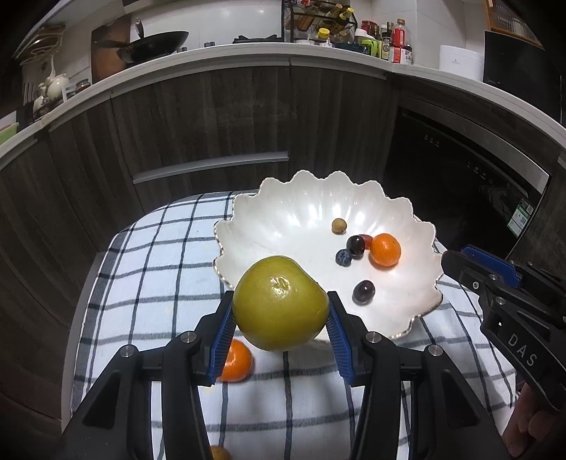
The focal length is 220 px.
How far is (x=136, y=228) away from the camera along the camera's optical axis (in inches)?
13.32

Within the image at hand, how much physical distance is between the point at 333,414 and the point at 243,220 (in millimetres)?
257

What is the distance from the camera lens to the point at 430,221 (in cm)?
59.5

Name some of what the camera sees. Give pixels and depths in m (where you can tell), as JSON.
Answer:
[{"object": "checked cloth", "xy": [159, 269], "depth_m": 0.278}, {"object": "small tan fruit", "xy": [219, 453]}, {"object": "green apple", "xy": [279, 302], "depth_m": 0.087}, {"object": "orange", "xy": [235, 361], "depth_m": 0.172}, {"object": "white scalloped bowl", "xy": [283, 212], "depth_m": 0.334}]

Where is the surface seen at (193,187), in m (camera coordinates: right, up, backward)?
(-0.316, 0.196, -0.729)

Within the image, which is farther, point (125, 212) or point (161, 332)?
point (125, 212)

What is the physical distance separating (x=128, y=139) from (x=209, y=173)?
12.94 inches

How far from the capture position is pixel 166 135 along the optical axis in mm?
576

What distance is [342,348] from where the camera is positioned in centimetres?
7.3

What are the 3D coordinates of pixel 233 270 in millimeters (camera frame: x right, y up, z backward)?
(-51, -31, -229)

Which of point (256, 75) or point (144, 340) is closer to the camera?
point (144, 340)

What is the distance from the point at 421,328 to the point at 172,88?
0.801 meters

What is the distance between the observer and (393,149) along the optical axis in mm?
698

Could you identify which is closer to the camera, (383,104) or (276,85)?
(276,85)

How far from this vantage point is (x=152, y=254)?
29.7 cm

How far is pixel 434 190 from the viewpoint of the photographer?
1.798 ft

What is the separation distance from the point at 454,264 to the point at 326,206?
0.813 ft

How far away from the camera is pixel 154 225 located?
13.59 inches
